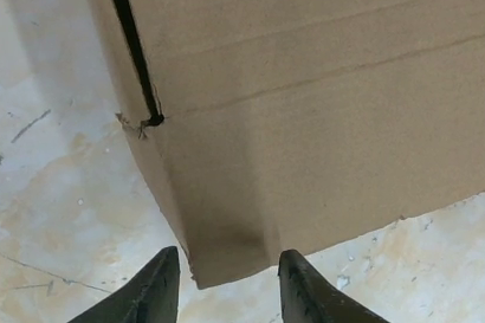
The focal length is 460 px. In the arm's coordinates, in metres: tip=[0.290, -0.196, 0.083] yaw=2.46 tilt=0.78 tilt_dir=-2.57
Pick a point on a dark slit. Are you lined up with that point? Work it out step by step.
Dark slit: pixel (125, 25)
Spot straight below the gripper: (228, 257)
Gap right in the image: about -0.032 m
Gap up in the image: about 0.072 m
Image right, in the arm's axes = (cos(yaw), sin(yaw)) = (cos(2.46), sin(2.46)) = (-0.777, 0.630)
Image up, in the arm's axes = (-sin(yaw), cos(yaw)) = (-0.630, -0.777)
Move = gap right * image right + gap up * image up = -0.032 * (-0.777, 0.630) + 0.072 * (-0.630, -0.777) = (-0.020, -0.076) m
Goal = tip + move = (0.290, -0.196) + (-0.020, -0.076) = (0.270, -0.272) m
Length of the move = sqrt((-0.020)^2 + (-0.076)^2) = 0.079 m
Lined up (within 0.02 m)? 0.079 >= 0.02, so no
